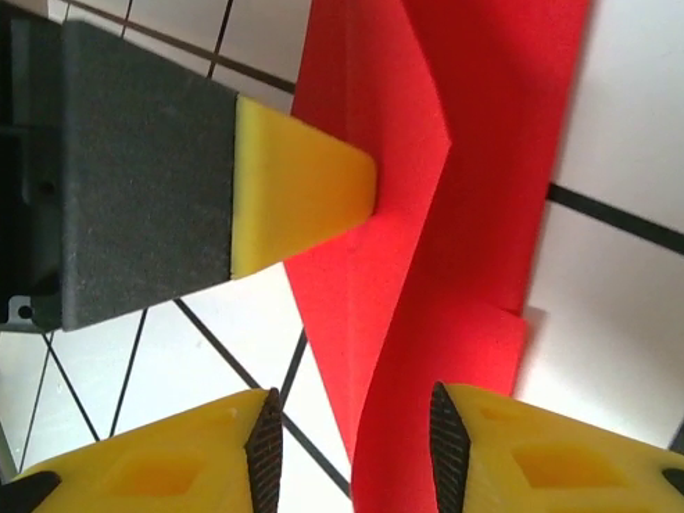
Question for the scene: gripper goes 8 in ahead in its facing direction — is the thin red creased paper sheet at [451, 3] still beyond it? no
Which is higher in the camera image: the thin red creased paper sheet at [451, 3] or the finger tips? the thin red creased paper sheet at [451, 3]
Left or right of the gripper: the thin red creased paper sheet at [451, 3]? right
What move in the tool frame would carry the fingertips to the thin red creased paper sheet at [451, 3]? 1.0 in to the right, 2.3 in up and 3.4 in forward
